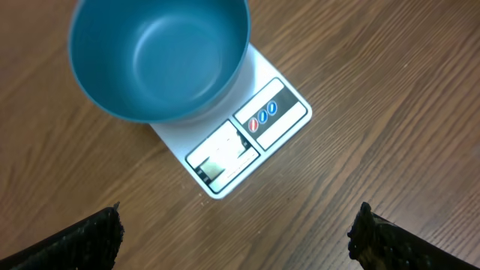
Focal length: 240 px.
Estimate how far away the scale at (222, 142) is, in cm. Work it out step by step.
Actual size ≈ 15.1 cm
Edge pixels: (183, 164), (284, 78)
Size in pixels = √((284 - 183)² + (164 - 78)²) = 133 px
Distance = focal length × actual size / size in pixels = 240 × 15.1 / 133 = 27.2 cm
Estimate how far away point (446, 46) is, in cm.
28.6
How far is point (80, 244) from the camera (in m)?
0.073
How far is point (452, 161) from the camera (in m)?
0.266
